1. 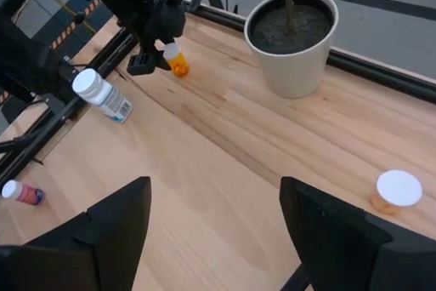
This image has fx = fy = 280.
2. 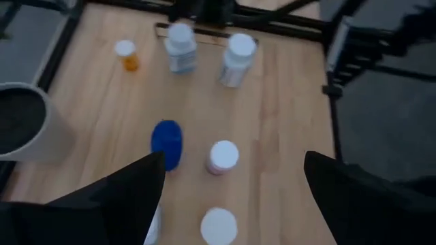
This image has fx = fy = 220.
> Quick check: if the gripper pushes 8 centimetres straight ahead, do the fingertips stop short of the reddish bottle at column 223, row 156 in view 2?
yep
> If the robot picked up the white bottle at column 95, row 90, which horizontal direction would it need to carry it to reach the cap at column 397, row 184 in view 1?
right
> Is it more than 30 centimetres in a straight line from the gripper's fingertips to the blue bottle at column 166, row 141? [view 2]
nope
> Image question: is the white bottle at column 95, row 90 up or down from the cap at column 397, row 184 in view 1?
up
